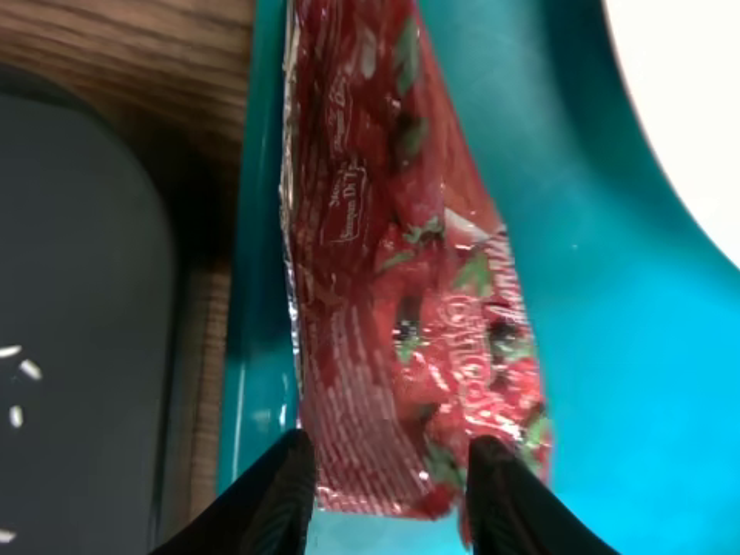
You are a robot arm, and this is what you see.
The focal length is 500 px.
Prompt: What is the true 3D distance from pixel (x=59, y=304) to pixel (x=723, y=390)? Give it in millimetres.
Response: 162 mm.

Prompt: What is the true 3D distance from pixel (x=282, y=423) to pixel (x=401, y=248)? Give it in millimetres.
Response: 59 mm.

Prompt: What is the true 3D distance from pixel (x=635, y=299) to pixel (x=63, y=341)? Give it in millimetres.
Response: 136 mm.

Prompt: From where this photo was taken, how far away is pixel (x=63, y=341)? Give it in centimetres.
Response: 12.3 cm.

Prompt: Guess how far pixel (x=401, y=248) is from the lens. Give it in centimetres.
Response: 9.0 cm.

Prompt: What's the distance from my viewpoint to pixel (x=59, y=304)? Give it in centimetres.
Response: 12.0 cm.

